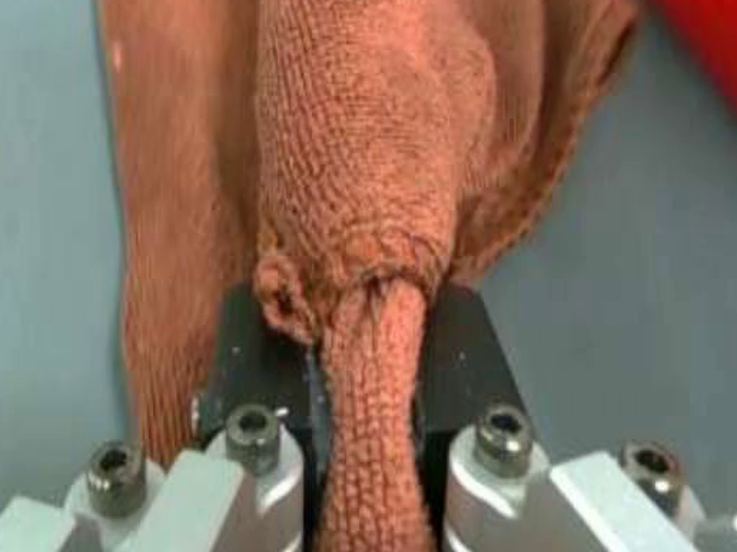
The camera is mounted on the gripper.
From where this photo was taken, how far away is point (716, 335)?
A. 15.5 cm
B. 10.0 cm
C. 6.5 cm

A. 15.5 cm

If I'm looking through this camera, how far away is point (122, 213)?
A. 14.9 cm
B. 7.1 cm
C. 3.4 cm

A. 14.9 cm

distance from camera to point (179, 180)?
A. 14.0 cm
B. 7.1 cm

A. 14.0 cm

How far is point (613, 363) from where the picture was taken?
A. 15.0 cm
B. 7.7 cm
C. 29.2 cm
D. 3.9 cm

A. 15.0 cm

